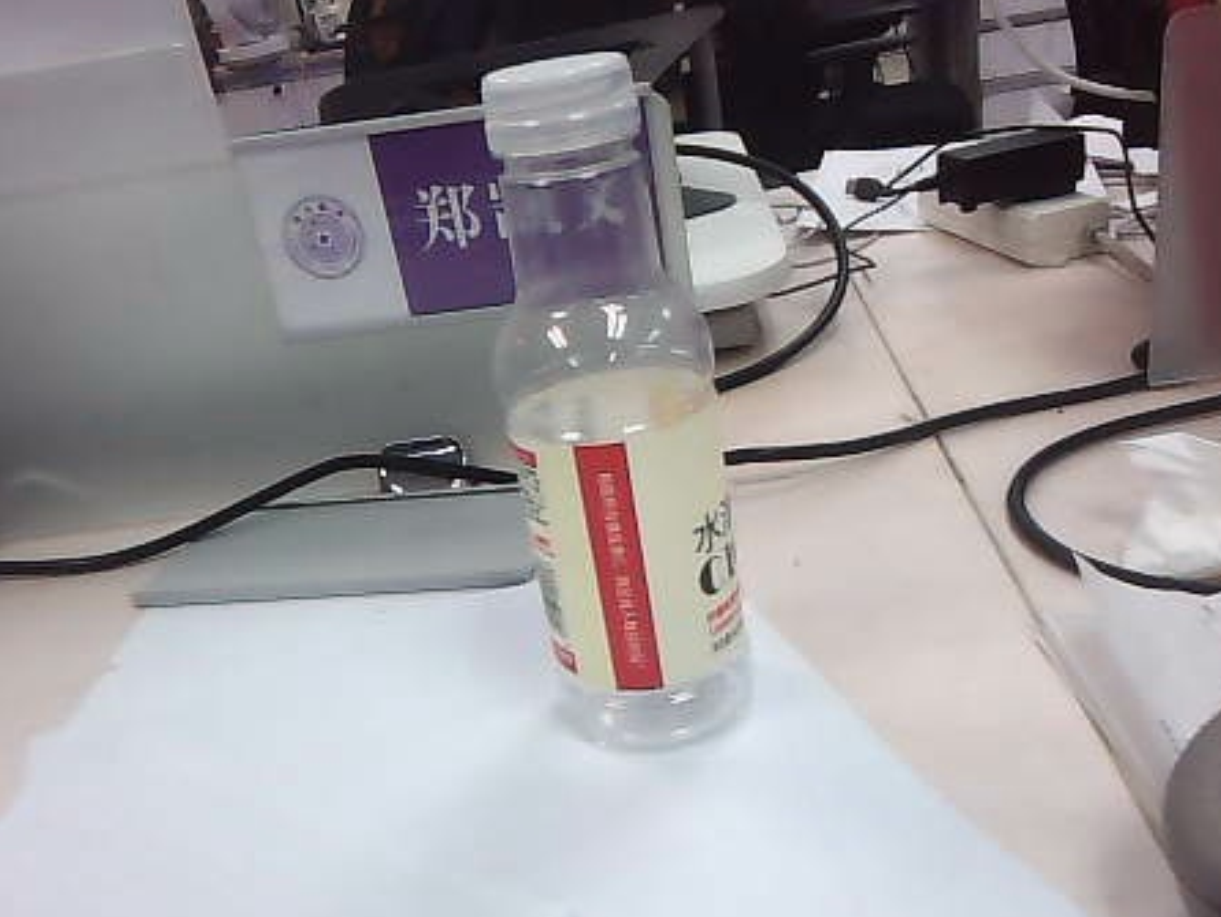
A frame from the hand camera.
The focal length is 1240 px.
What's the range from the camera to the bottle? Close to 34.5 centimeters.
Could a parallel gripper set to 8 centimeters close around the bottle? yes
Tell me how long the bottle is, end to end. That's around 20.0 centimeters.
